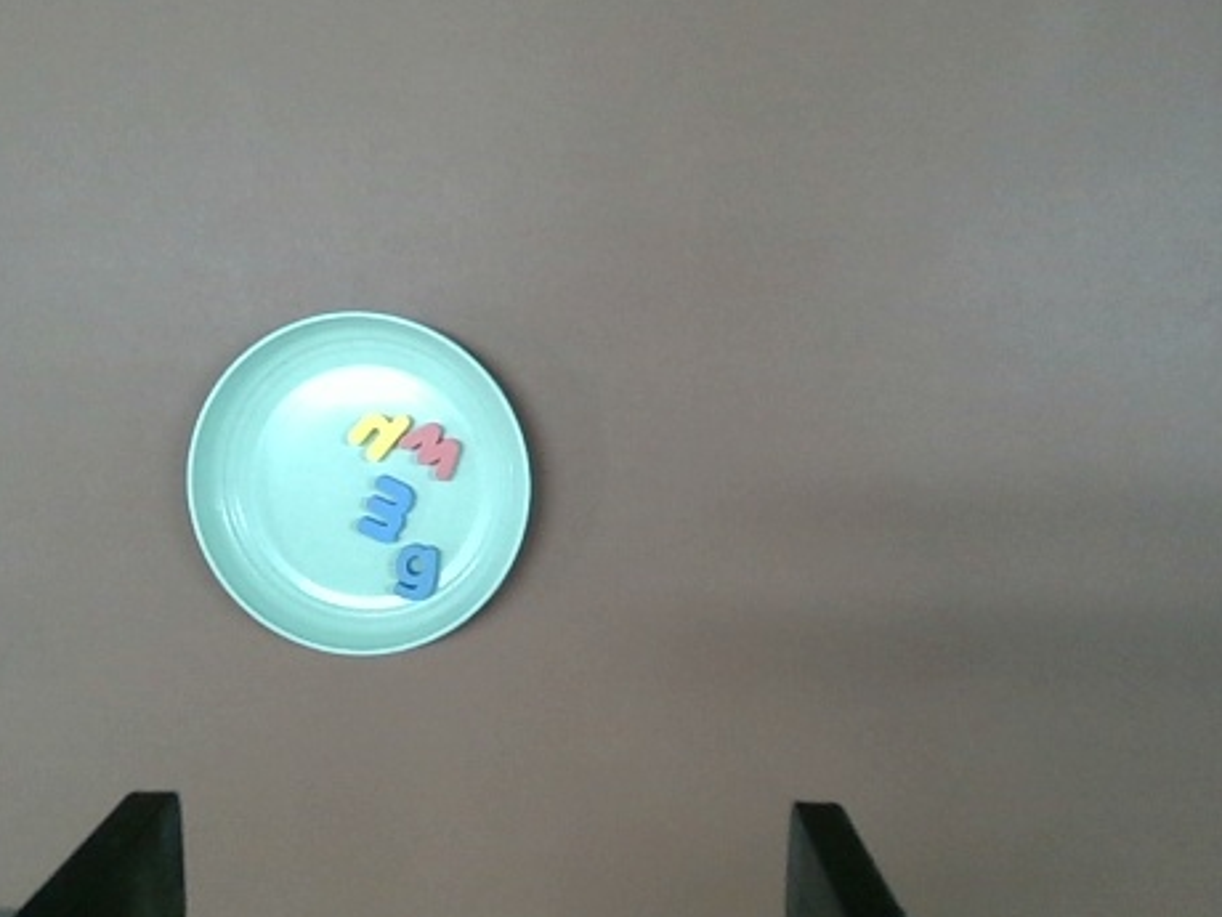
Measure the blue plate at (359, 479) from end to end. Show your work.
Actual size ≈ 19.7 cm
Edges: (189, 482), (529, 482)
Apparent size = 529 - 189 = 340 px
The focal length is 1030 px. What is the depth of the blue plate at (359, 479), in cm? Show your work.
Distance from the camera = focal length * actual size / apparent size = 1030 * 19.7 / 340 = 59.7 cm
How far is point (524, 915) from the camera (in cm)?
64.0
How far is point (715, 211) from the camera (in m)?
0.594
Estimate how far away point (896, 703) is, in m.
0.619
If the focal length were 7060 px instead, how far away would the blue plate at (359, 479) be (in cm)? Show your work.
Distance from the camera = focal length * actual size / apparent size = 7060 * 19.7 / 340 = 409.1 cm
